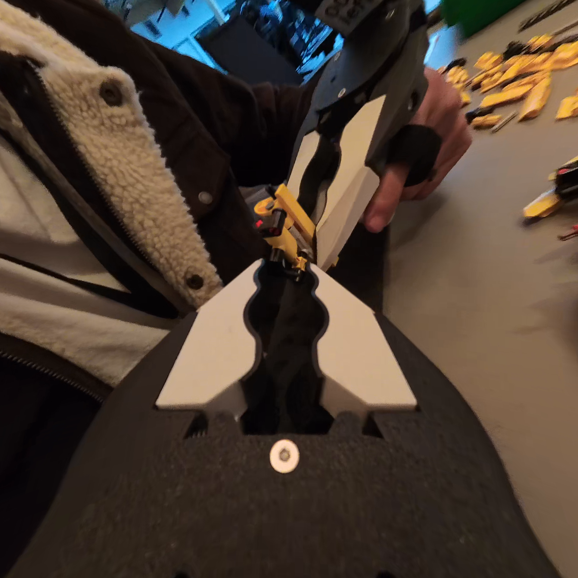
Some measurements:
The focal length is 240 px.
point (303, 85)/point (137, 9) farther from lens: point (137, 9)
viewer distance to point (212, 288): 22.8 cm
nearer of point (176, 179) and point (213, 348): point (213, 348)
